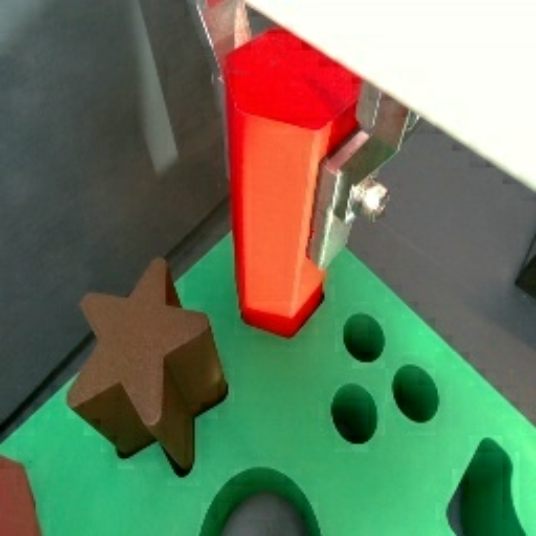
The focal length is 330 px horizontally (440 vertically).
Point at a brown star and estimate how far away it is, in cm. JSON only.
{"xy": [153, 367], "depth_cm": 11.8}
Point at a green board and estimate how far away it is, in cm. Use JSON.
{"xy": [365, 419], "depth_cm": 17.4}
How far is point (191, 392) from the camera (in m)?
0.145
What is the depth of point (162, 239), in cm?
25.7
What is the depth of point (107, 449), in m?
0.155
